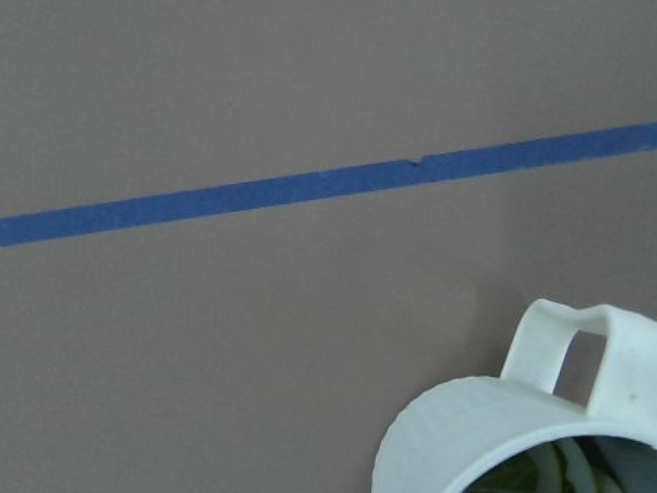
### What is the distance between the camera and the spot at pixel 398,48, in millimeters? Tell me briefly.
Roughly 247mm.

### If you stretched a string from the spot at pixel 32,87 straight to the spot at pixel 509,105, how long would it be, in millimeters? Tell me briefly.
Just about 173mm.

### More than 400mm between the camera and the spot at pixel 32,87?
no

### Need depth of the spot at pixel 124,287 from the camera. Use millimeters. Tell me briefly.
Looks like 242mm.

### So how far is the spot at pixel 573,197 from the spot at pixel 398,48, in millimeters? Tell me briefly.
It comes to 85mm.

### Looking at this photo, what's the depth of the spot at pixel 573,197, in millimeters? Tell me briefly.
245mm from the camera.

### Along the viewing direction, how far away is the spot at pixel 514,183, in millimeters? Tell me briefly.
I'd say 245mm.

